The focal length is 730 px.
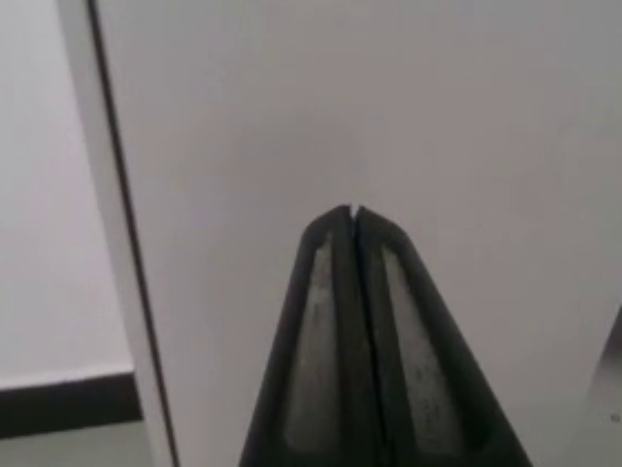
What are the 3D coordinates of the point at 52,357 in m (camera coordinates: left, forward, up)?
(0.251, 0.691, -0.120)

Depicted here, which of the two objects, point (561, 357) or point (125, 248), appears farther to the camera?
point (561, 357)

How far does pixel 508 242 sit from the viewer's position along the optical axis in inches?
13.52

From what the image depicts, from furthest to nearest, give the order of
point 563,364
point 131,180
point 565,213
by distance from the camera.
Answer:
point 563,364 > point 565,213 > point 131,180

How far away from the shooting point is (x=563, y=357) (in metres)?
0.409

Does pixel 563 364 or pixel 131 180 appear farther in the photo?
pixel 563 364

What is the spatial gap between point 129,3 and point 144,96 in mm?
33

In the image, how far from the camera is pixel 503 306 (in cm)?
37.1

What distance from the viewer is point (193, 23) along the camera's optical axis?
24.4 cm

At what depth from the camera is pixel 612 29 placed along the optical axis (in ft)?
0.936

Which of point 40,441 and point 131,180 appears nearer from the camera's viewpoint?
point 131,180

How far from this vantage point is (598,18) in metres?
0.281

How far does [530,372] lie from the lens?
410 mm

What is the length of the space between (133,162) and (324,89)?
75 millimetres

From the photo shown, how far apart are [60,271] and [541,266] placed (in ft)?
1.425

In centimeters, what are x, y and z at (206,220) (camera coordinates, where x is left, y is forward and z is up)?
(4.2, 29.3, 0.5)

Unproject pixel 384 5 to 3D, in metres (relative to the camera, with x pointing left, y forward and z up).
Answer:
(-0.025, 0.257, 0.079)

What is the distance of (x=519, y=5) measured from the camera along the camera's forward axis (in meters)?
0.270

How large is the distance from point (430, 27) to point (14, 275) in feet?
1.587

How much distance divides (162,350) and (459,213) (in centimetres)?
14.8

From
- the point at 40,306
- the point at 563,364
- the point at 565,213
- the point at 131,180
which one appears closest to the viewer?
the point at 131,180

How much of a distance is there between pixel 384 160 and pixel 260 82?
2.52 inches

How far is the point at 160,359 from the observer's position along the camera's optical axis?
1.095 feet
